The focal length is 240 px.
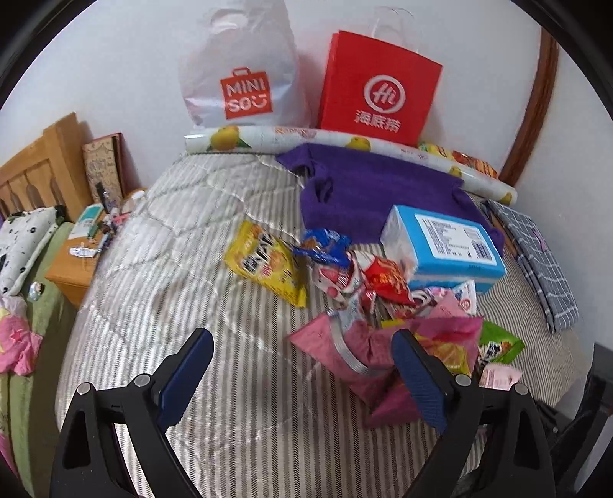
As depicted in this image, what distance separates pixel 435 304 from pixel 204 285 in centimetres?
23.2

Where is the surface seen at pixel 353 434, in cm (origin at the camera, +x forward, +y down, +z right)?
(14.9, 13.4, 4.1)

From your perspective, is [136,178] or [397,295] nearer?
[397,295]

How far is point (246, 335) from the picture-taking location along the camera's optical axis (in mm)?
193

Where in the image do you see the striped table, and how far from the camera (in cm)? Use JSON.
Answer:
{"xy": [161, 268], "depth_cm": 22.4}

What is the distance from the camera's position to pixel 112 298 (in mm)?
188

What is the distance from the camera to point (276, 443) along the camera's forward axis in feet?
0.458

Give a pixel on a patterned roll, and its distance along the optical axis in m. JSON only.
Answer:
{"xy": [268, 140], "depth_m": 0.380}

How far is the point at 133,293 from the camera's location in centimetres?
19.8

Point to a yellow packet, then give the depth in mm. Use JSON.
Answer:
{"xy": [266, 264], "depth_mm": 204}

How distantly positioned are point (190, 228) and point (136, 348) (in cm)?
16.0

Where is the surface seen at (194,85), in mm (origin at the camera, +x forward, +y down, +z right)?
(311, -343, -205)

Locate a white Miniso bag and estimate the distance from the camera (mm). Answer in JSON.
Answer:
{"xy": [241, 77], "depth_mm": 307}

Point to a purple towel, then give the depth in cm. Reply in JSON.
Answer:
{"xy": [368, 192], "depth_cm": 36.5}

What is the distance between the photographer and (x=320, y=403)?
0.540 ft

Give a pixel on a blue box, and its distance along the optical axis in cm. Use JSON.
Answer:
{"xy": [444, 245], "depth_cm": 21.8}

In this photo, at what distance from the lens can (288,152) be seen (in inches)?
15.51

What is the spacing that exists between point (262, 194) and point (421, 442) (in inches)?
14.04

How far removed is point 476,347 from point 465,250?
0.118m

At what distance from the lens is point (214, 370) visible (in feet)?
0.556

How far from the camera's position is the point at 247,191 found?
1.079 ft

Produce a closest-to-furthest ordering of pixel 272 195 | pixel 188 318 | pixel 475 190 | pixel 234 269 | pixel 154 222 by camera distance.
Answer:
1. pixel 188 318
2. pixel 234 269
3. pixel 154 222
4. pixel 272 195
5. pixel 475 190

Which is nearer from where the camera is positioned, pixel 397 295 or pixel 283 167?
pixel 397 295
